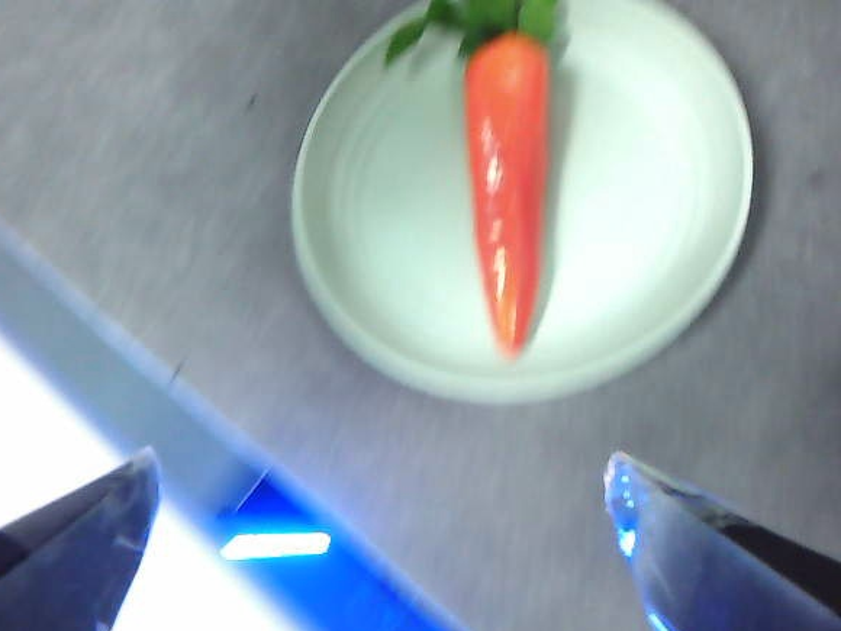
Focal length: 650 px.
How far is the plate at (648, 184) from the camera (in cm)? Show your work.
Physical size ≈ 20.0 cm
Edge pixels: (293, 212), (750, 191)
Size in the image = sqrt((750 - 293)^2 + (212 - 191)^2) = 457 px
Depth = focal length * physical size / size in the image = 650 * 20.0 / 457 = 28.4 cm
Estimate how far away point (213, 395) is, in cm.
34.1
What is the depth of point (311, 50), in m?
0.36
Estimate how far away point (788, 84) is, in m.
0.29
